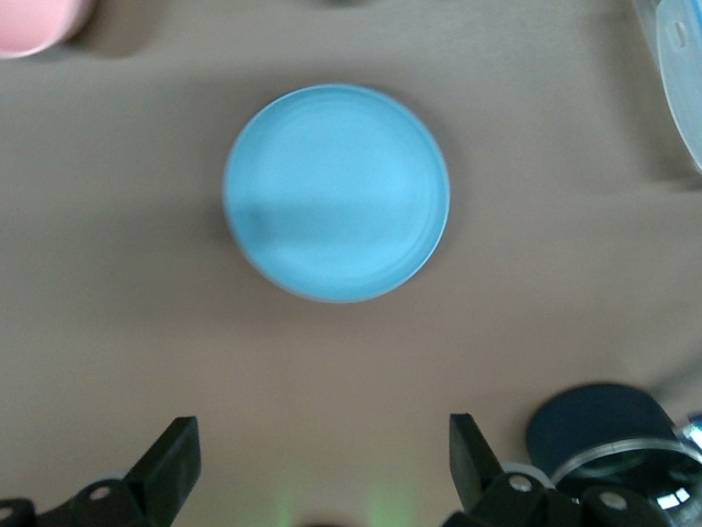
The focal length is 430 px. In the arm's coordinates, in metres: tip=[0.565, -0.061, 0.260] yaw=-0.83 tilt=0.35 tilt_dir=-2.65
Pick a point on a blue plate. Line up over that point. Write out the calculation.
Blue plate: pixel (337, 180)
Going straight down, the gripper lands at: (363, 206)
Offset right in the image ~ -0.024 m
Offset up in the image ~ 0.024 m
Image right, in the arm's axes = (cos(yaw), sin(yaw)) = (cos(-0.83), sin(-0.83)) = (0.675, -0.738)
Image up, in the arm's axes = (-sin(yaw), cos(yaw)) = (0.738, 0.675)
Move = offset right * image right + offset up * image up = -0.024 * (0.675, -0.738) + 0.024 * (0.738, 0.675) = (0.002, 0.034) m
Target = tip + move = (0.565, -0.061) + (0.002, 0.034) = (0.567, -0.027) m
Length of the move = sqrt(0.002**2 + 0.034**2) = 0.034 m
Already lined up (within 0.02 m)? 0.034 >= 0.02, so no
